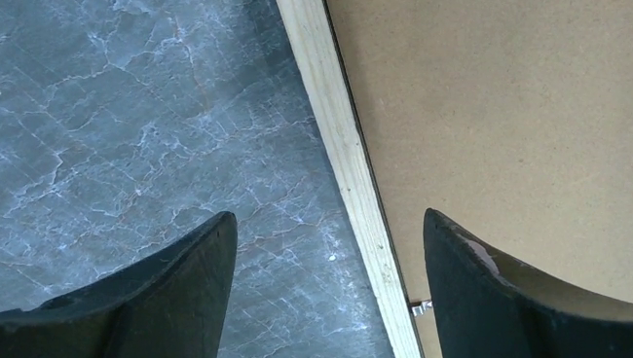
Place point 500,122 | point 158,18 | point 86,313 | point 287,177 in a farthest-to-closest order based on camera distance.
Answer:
point 287,177 → point 500,122 → point 158,18 → point 86,313

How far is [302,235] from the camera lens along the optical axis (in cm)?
22.8

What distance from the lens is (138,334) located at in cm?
7.5

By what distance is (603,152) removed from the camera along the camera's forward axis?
0.194m

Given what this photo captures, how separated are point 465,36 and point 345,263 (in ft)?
0.445

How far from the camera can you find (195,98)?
0.184 metres

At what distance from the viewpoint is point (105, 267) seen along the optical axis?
243 mm

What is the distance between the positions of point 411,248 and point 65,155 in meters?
0.180

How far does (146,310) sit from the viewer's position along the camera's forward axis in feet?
0.256

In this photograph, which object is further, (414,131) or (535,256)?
(535,256)

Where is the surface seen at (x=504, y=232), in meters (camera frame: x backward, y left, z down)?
(-0.224, -0.102, 0.029)

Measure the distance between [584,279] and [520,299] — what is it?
0.709ft

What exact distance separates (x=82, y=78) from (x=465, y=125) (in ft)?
0.548

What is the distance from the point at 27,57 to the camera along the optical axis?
175 millimetres

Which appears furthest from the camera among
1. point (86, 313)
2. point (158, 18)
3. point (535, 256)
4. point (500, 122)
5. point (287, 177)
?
point (535, 256)

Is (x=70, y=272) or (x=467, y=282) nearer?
(x=467, y=282)

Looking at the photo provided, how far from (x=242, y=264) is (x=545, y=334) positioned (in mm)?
196

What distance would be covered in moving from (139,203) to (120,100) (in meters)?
0.057

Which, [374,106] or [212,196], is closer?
[374,106]

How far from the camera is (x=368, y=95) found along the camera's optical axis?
7.10 inches

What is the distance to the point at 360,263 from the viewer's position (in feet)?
0.785

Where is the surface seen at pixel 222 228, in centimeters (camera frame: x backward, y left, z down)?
(-12.8, 2.8, 1.5)

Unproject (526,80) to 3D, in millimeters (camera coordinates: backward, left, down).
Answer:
(-175, -90, -42)
